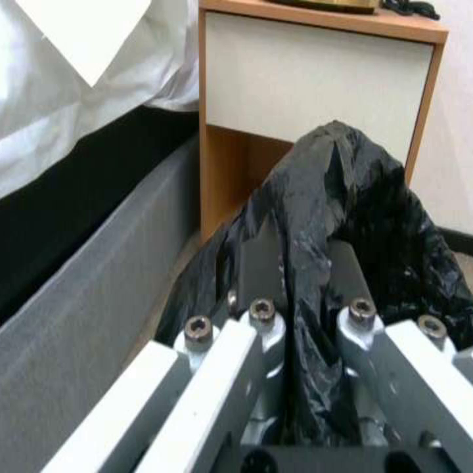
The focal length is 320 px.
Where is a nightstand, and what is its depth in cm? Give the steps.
Location: (285, 71)
Endpoints: (200, 120), (424, 120)
Span in pixels = 424 - 200 = 224 px
Physical span: about 40.0 cm
Depth = focal length * physical span / span in pixels = 320 * 40.0 / 224 = 57.1 cm
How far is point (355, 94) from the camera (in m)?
0.525
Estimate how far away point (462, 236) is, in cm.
89.5
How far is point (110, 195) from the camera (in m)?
0.520
